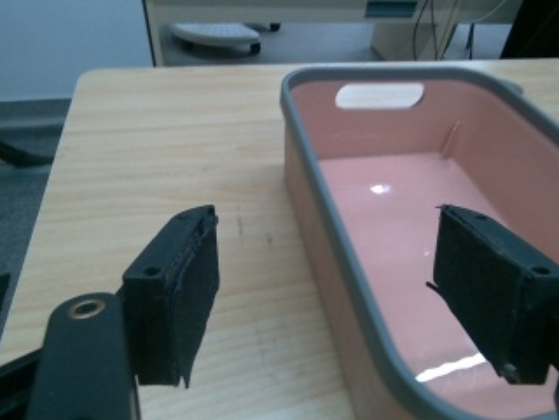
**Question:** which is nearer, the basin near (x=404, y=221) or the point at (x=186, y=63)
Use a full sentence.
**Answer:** Looking at the basin near (x=404, y=221) and the point at (x=186, y=63), what sits nearer the lens is the basin near (x=404, y=221).

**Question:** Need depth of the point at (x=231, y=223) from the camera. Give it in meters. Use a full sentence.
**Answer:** The point at (x=231, y=223) lies at roughly 0.30 m from the camera.

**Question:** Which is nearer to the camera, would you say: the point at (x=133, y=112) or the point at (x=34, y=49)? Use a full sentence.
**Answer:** In this photo, of the point at (x=133, y=112) and the point at (x=34, y=49), the one closer to the camera is the point at (x=133, y=112).

